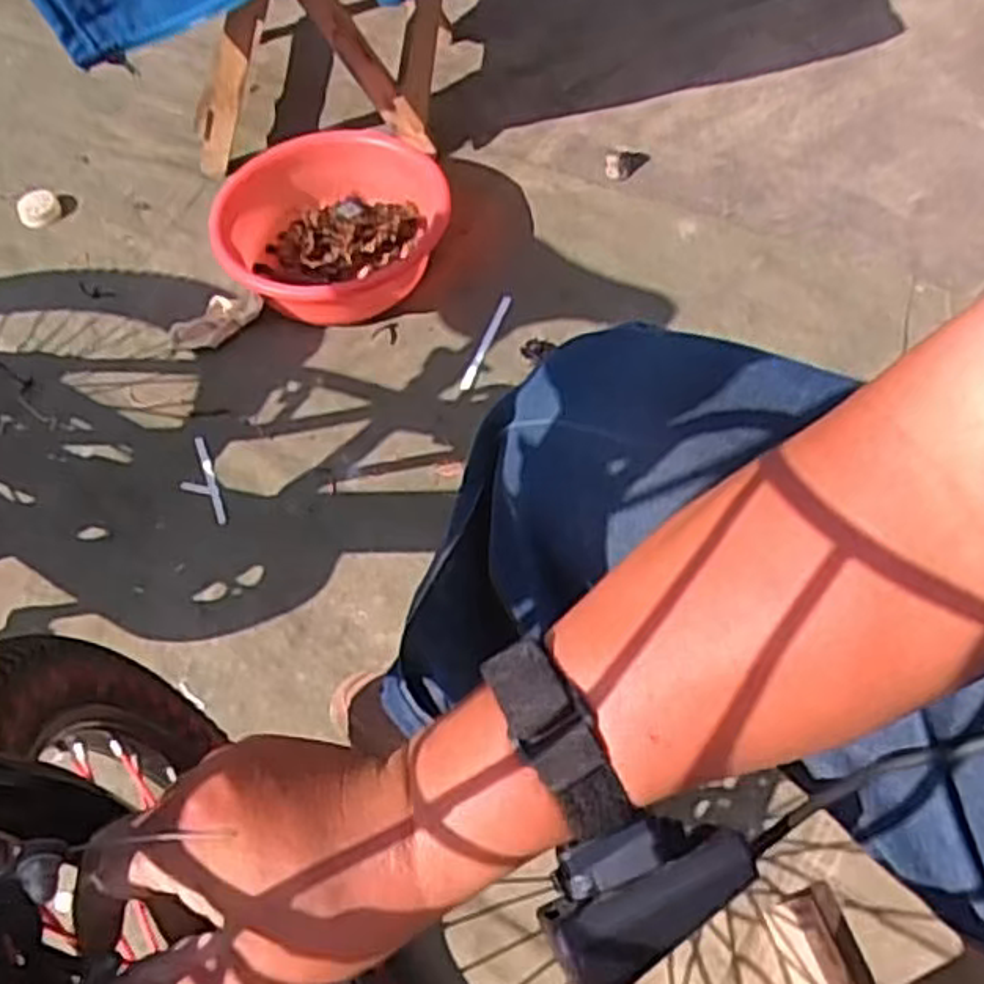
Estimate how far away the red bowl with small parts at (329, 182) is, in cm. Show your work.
Edges: (208, 221), (450, 221)
Physical span ≈ 28.0 cm
Span in the image = 450 − 208 = 242 px
Focal length ≈ 940 px
Distance from the camera = focal length × physical span ÷ span in the image = 940 × 28.0 ÷ 242 = 108.8 cm
